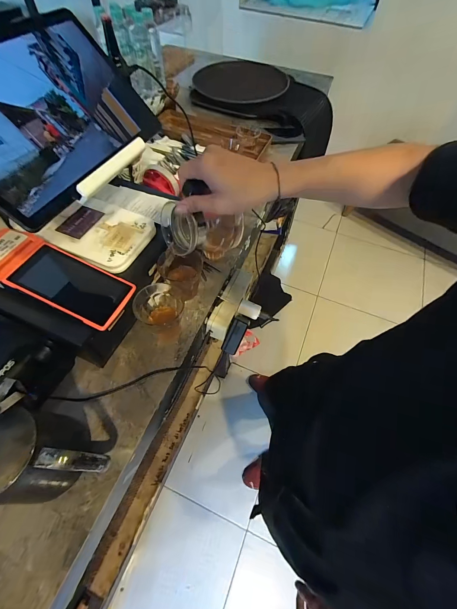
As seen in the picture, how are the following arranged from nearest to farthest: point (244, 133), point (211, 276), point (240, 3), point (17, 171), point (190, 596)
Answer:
point (17, 171)
point (211, 276)
point (244, 133)
point (190, 596)
point (240, 3)

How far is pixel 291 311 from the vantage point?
157.1cm

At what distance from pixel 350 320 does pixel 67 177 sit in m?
1.539

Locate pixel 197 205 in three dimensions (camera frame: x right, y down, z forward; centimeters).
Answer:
(-4.0, -12.8, 34.7)

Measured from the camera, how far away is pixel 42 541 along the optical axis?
0.326 meters

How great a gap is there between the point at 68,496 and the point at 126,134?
47.9 cm

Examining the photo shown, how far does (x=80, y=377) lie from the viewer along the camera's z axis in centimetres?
44.0

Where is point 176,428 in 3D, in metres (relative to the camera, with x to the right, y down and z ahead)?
(-0.153, 0.368, 0.796)

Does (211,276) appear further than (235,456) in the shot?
No

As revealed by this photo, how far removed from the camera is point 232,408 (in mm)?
1232

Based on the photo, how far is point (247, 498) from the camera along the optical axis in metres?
1.060

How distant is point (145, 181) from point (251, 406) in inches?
40.35

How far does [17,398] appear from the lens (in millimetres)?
296

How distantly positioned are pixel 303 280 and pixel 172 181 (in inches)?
45.94

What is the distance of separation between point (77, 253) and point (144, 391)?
24.0 cm

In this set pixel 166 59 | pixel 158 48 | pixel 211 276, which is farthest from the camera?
pixel 166 59

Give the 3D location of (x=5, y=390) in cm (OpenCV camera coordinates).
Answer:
(-23.5, 9.1, 28.2)

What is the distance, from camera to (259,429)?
3.869ft

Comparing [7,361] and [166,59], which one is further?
[166,59]

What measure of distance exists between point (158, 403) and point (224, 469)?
0.889 metres

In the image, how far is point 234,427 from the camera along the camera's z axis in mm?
1196

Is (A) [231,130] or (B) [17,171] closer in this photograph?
(B) [17,171]

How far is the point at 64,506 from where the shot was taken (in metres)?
0.346
